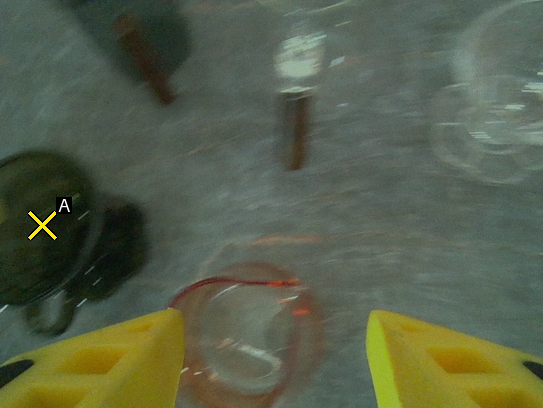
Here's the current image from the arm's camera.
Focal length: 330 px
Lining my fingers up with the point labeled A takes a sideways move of 17 cm to the left.
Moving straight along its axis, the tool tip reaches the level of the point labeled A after 14 cm.
